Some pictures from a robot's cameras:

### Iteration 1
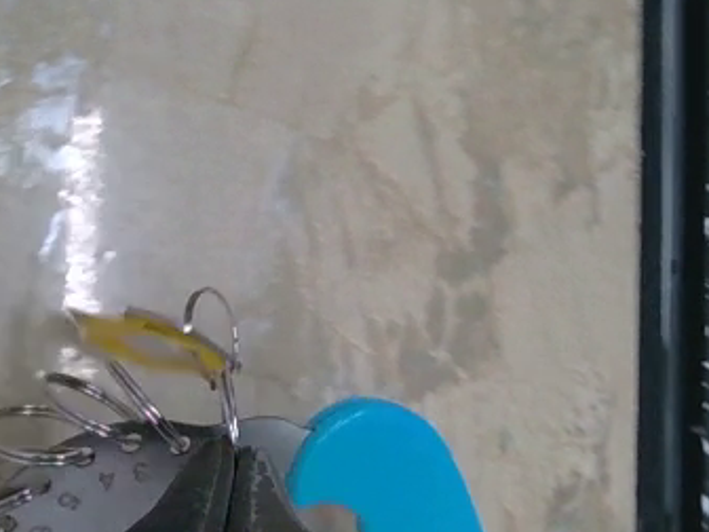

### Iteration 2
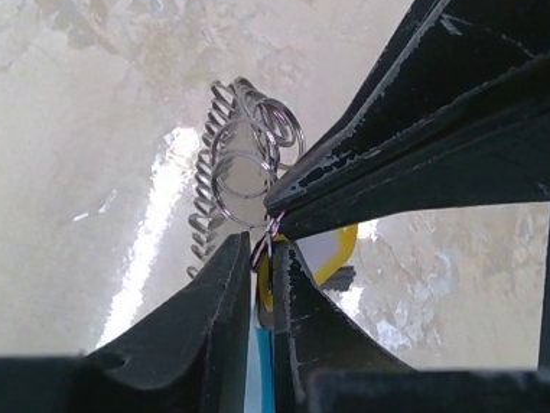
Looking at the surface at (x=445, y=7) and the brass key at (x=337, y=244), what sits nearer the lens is the surface at (x=445, y=7).
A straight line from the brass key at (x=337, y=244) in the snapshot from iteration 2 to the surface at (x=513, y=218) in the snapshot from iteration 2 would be 303 millimetres long.
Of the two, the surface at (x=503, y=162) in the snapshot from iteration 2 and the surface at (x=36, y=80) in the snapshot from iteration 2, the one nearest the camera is the surface at (x=503, y=162) in the snapshot from iteration 2.
